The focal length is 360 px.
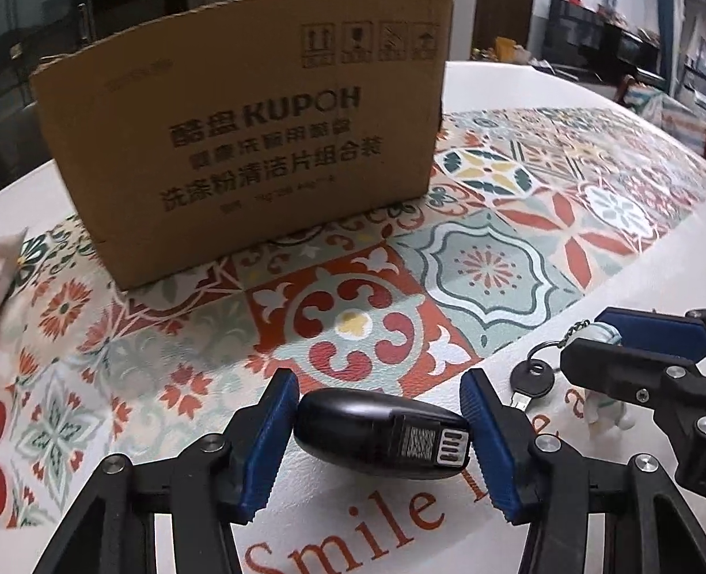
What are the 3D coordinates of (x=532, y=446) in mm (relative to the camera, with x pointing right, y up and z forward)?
(43, -39, 72)

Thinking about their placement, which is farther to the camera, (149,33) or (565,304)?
(565,304)

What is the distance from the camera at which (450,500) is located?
0.390 feet

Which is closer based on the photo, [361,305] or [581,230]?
[361,305]

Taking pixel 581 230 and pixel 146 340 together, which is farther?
pixel 581 230

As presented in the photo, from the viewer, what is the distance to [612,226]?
0.785 feet

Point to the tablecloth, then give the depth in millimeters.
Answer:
(642, 297), 185 millimeters

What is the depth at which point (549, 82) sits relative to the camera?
60.8 cm

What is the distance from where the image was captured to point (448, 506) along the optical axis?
0.117 metres

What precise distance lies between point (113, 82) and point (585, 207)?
0.346m

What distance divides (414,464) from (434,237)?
0.543 feet

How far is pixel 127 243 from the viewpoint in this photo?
17.5 centimetres

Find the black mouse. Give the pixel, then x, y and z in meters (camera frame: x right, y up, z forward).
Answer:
(383, 435), at (0.008, -0.040, 0.089)

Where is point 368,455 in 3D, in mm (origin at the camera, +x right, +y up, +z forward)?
(4, -46, 89)

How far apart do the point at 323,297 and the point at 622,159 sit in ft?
1.414

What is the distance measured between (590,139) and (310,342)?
0.460 meters

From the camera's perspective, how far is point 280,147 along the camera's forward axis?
18.0 centimetres

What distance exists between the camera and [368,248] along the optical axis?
0.220 m

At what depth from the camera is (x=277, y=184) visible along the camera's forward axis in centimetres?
19.6
